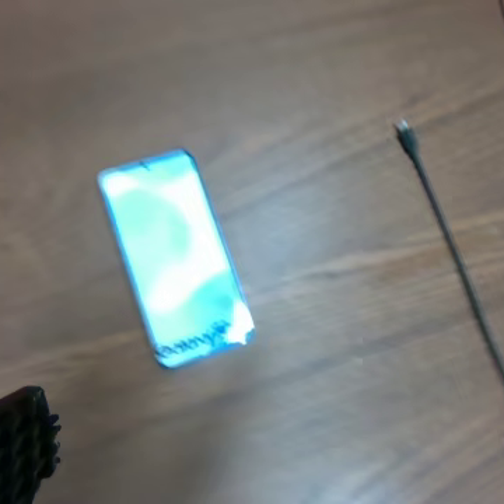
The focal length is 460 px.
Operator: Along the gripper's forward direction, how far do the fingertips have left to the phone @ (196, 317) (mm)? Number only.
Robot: 220
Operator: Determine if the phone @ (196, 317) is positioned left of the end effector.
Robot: Yes.
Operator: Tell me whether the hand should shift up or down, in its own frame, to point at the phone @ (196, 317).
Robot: down
